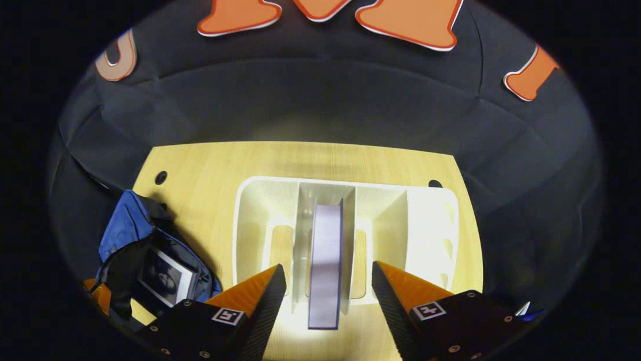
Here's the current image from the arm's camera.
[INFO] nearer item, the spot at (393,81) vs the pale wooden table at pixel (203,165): spot at (393,81)
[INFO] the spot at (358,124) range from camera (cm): 42.2
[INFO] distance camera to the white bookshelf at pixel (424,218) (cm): 24.9
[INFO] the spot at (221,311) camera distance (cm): 6.4
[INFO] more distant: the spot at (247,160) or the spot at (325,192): spot at (247,160)
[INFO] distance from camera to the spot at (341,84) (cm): 29.1
